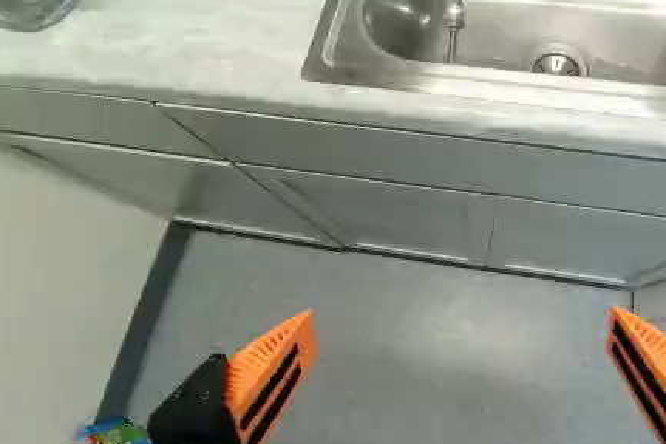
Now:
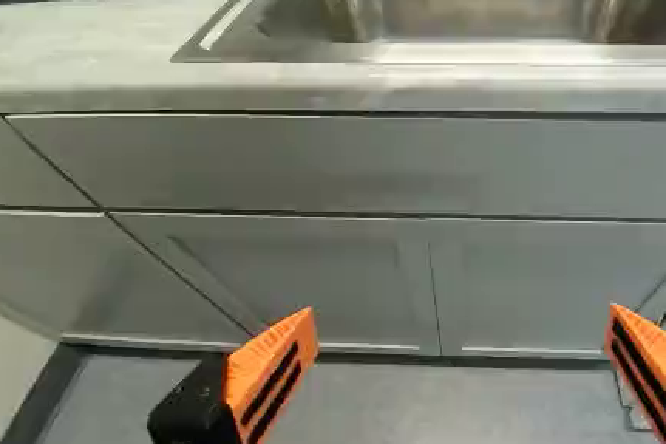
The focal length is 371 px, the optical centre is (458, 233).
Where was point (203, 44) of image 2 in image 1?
[324, 55]
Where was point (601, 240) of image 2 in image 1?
[646, 224]
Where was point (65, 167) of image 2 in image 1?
[203, 135]
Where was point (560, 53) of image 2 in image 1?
[648, 102]
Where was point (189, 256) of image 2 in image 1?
[291, 189]
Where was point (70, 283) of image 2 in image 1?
[189, 192]
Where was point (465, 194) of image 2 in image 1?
[535, 187]
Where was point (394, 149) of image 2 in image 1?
[482, 159]
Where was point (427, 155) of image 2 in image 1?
[509, 165]
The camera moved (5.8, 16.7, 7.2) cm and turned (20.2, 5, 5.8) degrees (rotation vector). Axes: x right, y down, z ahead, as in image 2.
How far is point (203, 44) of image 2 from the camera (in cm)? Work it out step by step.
In image 1: (324, 55)
Lens distortion: small
Corrected for the turn = (324, 55) rotated by (-20.2, -5, -5.8) degrees = (290, 209)
Disparity in y = 209 - 44 = 165 px
Pixels from centre = 209 - 233 = -24 px
Depth = (focal length * move down - pixels from centre * move ahead) / disparity = (371 * 16.7 - (-24) * 7.2) / 165 = (6195.7 - (-172.8)) / 165 = 6368.5 / 165 = 38.6 cm
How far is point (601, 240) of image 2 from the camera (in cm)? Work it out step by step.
In image 1: (646, 224)
Lens distortion: small
Corrected for the turn = (646, 224) rotated by (-20.2, -5, -5.8) degrees = (619, 339)
Disparity in y = 339 - 240 = 99 px
Pixels from centre = 339 - 233 = 106 px
Depth = (focal length * move down - pixels from centre * move ahead) / disparity = (371 * 16.7 - 106 * 7.2) / 99 = (6195.7 - 763.2) / 99 = 5432.5 / 99 = 54.9 cm
